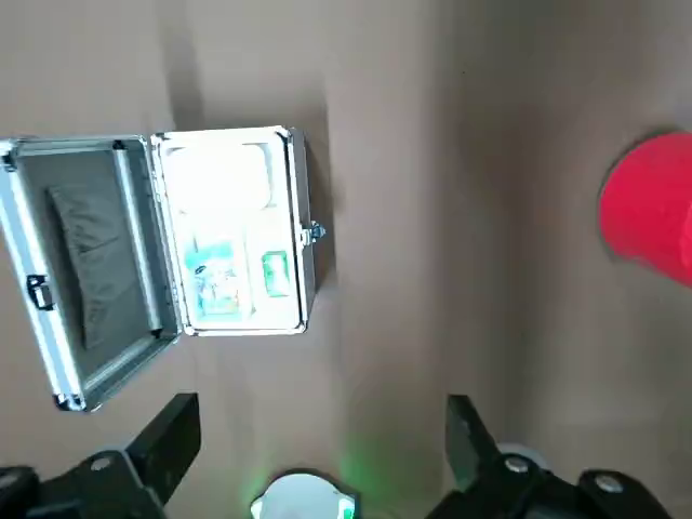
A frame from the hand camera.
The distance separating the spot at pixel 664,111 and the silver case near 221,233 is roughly sixty centimetres.
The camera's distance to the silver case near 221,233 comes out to fifty-two centimetres.
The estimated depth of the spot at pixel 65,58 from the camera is fifty-five centimetres.
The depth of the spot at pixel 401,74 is fifty-five centimetres.
